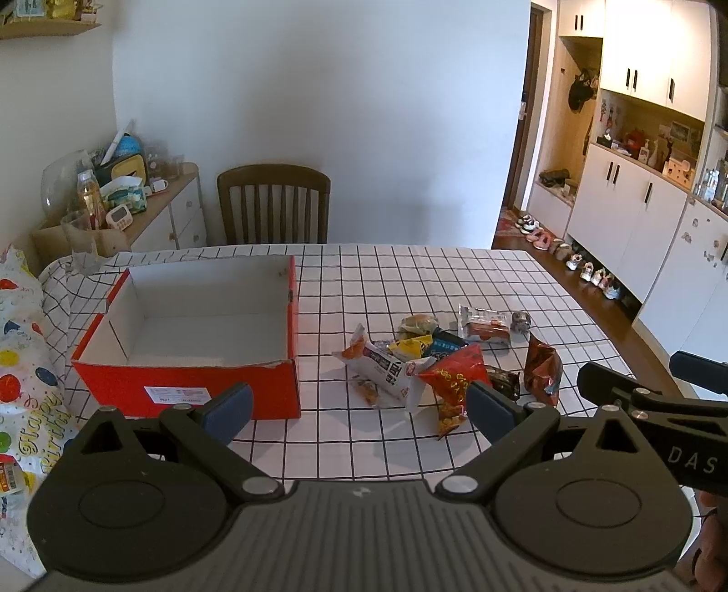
In the real scene, pixel <327, 344> and the wooden chair @ <273, 201> are separated by 88.6 centimeters, point to point.
The nearer to the camera, of pixel <167, 396> and the wooden chair @ <273, 201>, is pixel <167, 396>.
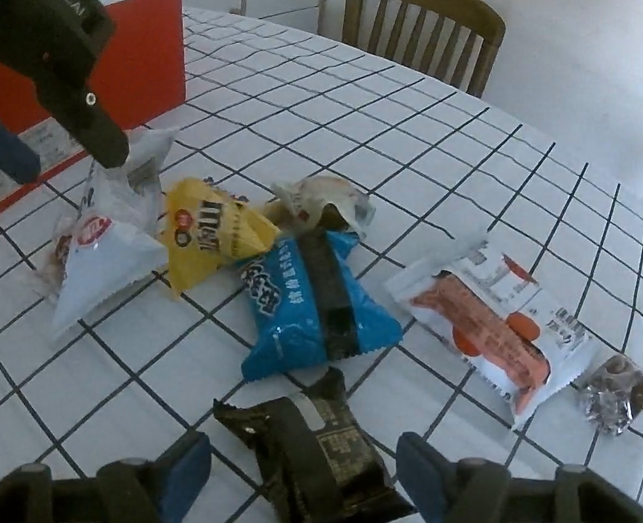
In the real scene, the black packet @ <316, 469> and the bench @ <530, 175> are separated by 30.0 centimeters, point to point.
The nearer to the camera, of pixel <514, 337> and the black packet @ <316, 469>, is the black packet @ <316, 469>.
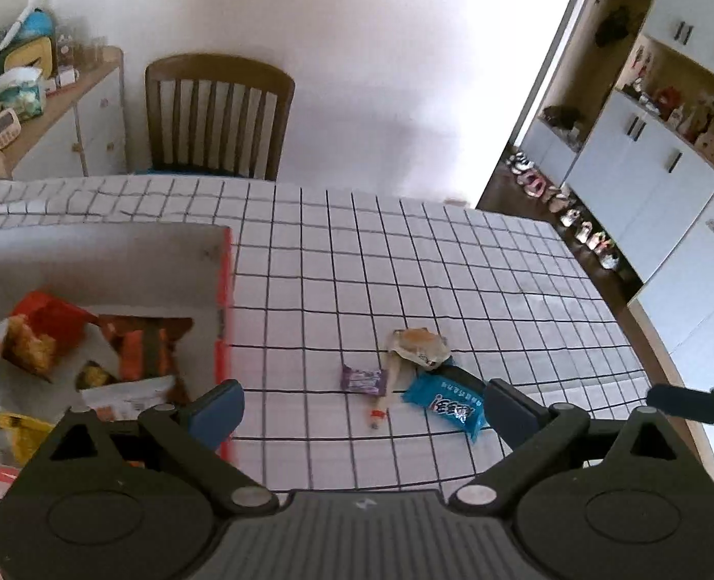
In the real scene, the tan wrapped snack @ <420, 347> and the small purple packet @ <363, 379> are separated by 6.1 centimeters, point to point.
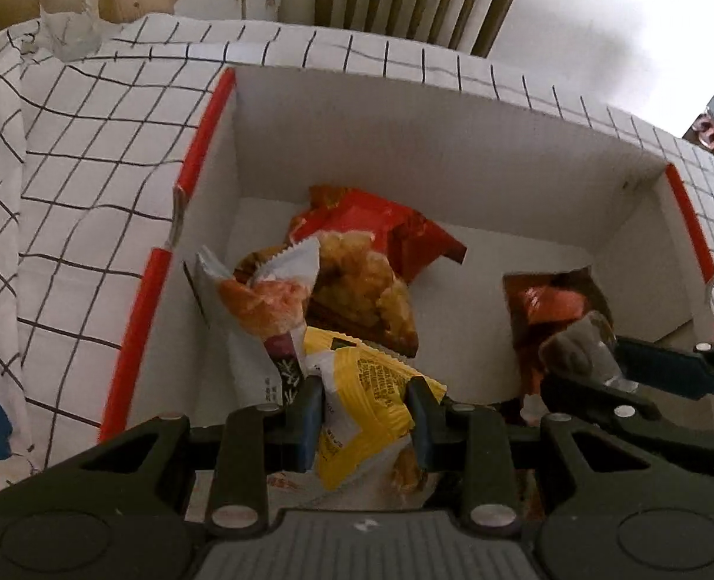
In the real scene, the checked desk @ <93, 166> and the yellow snack packet @ <370, 390> are separated by 27.3 centimeters, point to point.
